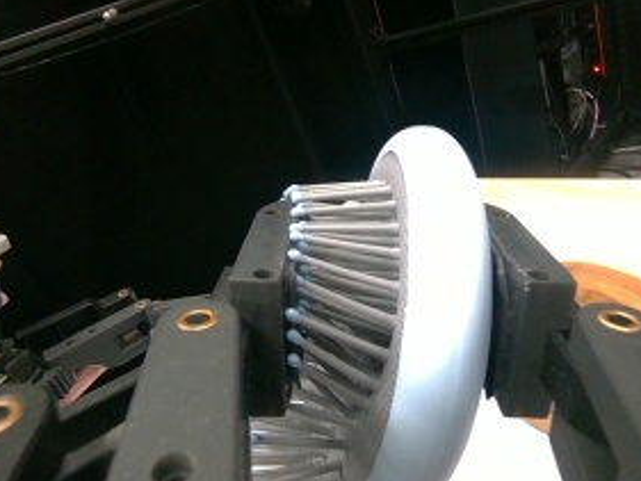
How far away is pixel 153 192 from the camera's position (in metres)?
1.186

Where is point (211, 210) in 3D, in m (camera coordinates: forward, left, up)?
(1.290, 0.281, 0.077)

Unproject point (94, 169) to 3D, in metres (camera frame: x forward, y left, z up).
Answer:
(1.094, 0.490, 0.155)

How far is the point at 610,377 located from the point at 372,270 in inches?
1.74

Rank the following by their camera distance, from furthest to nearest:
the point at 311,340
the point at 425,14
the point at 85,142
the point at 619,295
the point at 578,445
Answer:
the point at 425,14 > the point at 85,142 > the point at 619,295 > the point at 311,340 > the point at 578,445

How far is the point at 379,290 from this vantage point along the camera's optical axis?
89 mm

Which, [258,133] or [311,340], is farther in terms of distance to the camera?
[258,133]

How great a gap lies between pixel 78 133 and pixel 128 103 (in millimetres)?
128

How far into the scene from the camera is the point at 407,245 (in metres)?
0.080

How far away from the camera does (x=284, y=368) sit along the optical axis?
0.273 ft

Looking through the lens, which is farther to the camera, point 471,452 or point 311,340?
point 471,452

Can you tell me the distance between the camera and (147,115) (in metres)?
1.149

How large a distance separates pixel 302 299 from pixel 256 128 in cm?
131.0

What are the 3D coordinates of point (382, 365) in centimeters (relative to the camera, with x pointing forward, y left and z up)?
(8.6, -1.1, -2.2)

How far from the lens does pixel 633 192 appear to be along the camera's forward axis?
1.442ft

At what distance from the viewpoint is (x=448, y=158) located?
8.9cm

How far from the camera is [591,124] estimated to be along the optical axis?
1.711 m

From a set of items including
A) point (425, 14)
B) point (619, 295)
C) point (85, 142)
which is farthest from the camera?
point (425, 14)

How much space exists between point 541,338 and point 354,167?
153.9cm

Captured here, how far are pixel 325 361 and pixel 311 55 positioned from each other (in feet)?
4.748

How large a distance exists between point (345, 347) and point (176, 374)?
3.4cm

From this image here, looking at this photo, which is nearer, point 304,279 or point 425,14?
point 304,279

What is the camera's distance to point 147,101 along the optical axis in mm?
1144
